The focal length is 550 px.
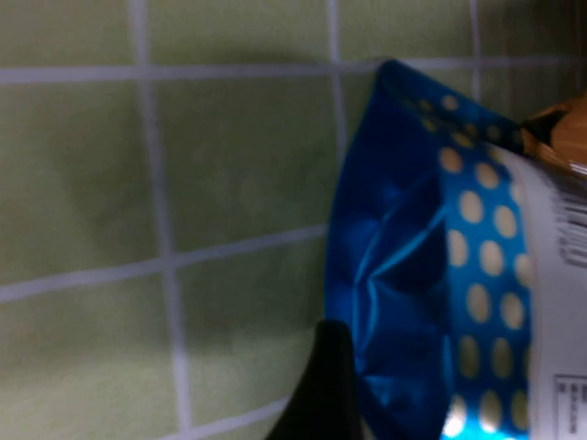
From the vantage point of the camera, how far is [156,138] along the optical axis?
0.402 ft

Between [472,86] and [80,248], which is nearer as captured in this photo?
[80,248]

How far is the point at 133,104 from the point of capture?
0.120 m

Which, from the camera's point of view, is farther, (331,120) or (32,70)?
(331,120)

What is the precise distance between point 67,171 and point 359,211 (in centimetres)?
6.6

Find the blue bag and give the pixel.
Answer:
(413, 275)

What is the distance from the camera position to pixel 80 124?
0.115 metres

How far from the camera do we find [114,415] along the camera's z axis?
0.120 meters

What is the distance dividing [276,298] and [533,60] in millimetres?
117

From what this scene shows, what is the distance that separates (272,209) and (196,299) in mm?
29

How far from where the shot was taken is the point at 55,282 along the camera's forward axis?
11.3 cm

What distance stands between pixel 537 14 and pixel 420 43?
52 millimetres

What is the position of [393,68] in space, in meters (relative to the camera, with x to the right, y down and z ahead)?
(0.027, -0.042, 0.149)

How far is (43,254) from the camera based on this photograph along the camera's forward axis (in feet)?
0.368

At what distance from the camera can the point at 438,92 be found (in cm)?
14.8

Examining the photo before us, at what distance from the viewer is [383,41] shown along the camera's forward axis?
0.152 meters

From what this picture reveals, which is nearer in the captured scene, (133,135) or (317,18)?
(133,135)

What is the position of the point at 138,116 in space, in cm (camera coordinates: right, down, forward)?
(-3.4, -2.3, 12.1)
